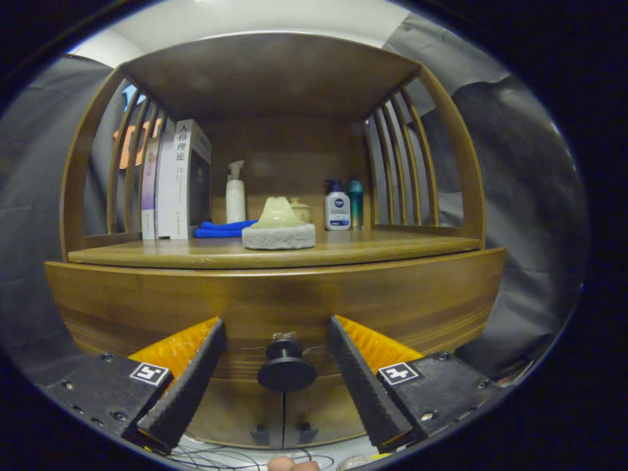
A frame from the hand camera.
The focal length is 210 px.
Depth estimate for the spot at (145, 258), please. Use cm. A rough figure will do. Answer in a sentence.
The z-distance from the camera to the spot at (145, 258) is 14 cm.

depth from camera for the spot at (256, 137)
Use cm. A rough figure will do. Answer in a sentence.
From where the picture was taken, the spot at (256, 137) is about 48 cm away.

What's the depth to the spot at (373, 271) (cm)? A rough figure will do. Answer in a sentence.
Seen from the camera, the spot at (373, 271) lies at a depth of 16 cm.

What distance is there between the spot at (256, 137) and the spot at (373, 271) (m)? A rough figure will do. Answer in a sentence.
The vector from the spot at (256, 137) to the spot at (373, 271) has a length of 0.50 m.

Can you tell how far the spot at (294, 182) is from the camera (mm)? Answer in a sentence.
Relative to the camera, the spot at (294, 182) sits at a depth of 516 mm.

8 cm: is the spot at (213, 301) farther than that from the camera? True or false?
True.

